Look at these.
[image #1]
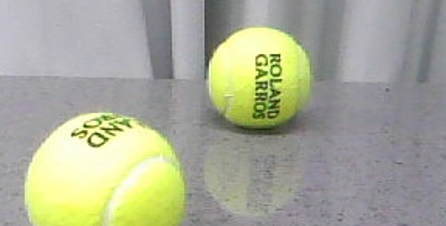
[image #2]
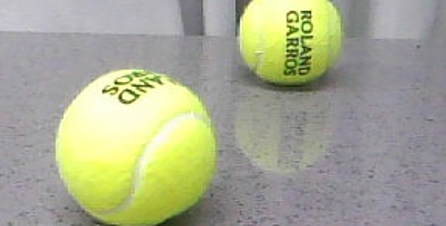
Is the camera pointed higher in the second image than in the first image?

No.

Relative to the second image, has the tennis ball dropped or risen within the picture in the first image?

Dropped.

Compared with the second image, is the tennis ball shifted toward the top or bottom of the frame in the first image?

Bottom.

